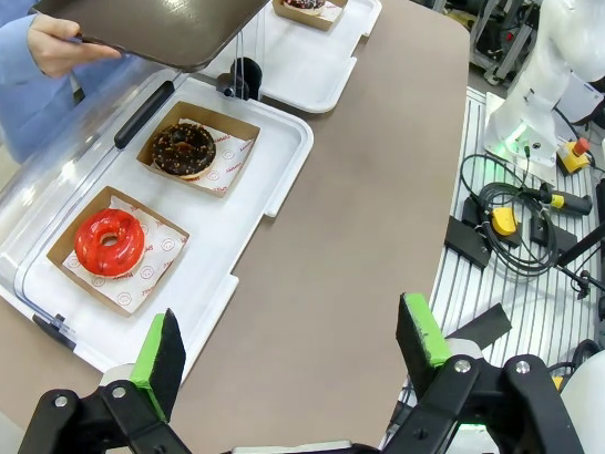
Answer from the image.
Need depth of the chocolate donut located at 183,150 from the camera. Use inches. 22.5 inches
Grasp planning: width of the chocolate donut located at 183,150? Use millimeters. 91 millimeters
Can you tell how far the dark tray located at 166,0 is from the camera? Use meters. 0.488 meters
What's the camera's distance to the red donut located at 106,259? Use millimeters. 465 millimeters
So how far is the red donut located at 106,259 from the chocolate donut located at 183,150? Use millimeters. 194 millimeters
